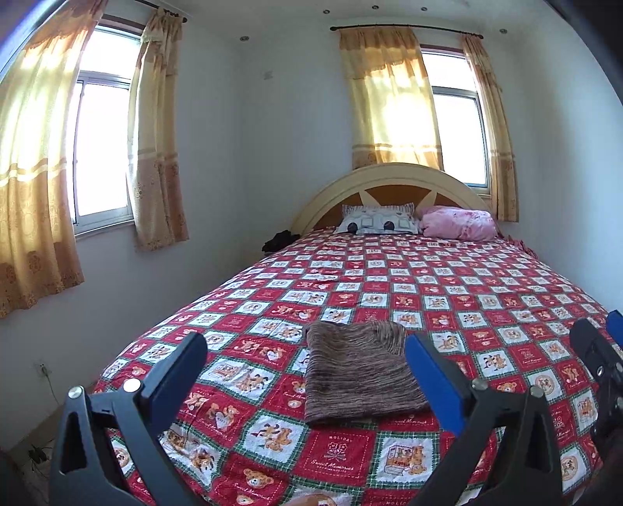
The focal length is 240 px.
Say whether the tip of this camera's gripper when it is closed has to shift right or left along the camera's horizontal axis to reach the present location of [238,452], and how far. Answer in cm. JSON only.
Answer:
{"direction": "left", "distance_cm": 9.2}

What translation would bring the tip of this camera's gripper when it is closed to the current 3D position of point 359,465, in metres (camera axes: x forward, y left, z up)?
(0.088, -0.071, -0.220)

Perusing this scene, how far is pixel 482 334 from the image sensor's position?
43.1cm

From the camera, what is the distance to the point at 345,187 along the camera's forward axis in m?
1.93

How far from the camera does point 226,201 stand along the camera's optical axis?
200.9 centimetres

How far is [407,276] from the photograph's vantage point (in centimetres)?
84.3

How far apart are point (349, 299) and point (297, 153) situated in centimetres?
175.7

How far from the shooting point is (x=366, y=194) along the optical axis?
1881 mm

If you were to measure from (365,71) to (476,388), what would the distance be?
7.696 ft

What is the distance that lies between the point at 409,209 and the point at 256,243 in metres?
1.50

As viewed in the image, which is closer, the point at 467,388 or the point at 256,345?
the point at 467,388

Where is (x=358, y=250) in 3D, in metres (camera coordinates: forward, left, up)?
(1.248, -0.288, 0.080)

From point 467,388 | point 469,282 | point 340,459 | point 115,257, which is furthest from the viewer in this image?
point 115,257

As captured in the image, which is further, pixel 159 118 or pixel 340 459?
pixel 159 118

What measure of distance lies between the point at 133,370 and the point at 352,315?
0.56 m

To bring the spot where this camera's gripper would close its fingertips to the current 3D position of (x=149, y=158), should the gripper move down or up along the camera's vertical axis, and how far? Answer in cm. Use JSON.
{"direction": "up", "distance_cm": 67.7}

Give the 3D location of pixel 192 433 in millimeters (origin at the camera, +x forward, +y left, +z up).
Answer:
(273, 173, -261)

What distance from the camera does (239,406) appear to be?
1.089 feet

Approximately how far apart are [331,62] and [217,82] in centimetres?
109.7

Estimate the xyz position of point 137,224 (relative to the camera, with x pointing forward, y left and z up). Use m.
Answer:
(1.144, 0.989, 0.248)

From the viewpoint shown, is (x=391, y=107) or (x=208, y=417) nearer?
(x=208, y=417)

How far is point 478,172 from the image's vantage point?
1.58 m

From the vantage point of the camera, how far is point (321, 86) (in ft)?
5.77

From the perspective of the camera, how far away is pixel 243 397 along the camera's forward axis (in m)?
0.36

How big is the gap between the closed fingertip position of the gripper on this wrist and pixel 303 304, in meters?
0.58

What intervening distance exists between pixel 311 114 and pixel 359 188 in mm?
846

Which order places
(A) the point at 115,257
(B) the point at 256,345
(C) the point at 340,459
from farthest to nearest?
(A) the point at 115,257 → (B) the point at 256,345 → (C) the point at 340,459
